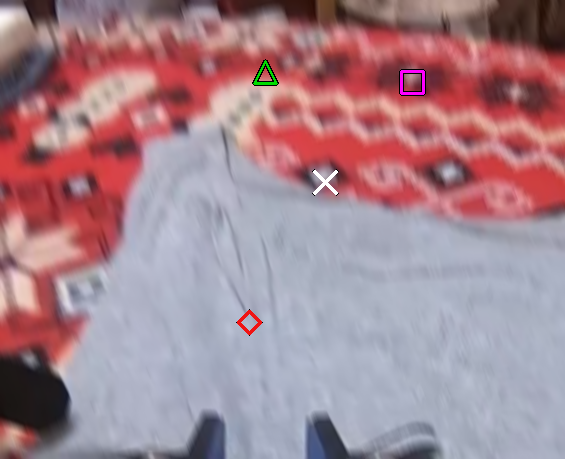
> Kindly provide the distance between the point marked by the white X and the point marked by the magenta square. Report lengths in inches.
Around 5.7 inches.
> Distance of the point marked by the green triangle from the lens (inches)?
Its depth is about 18.4 inches.
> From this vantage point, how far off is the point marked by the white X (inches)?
13.4 inches, roughly.
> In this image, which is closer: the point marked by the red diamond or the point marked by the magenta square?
Looks like the point marked by the red diamond.
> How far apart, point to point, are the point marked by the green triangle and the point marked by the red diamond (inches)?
It comes to 10.9 inches.
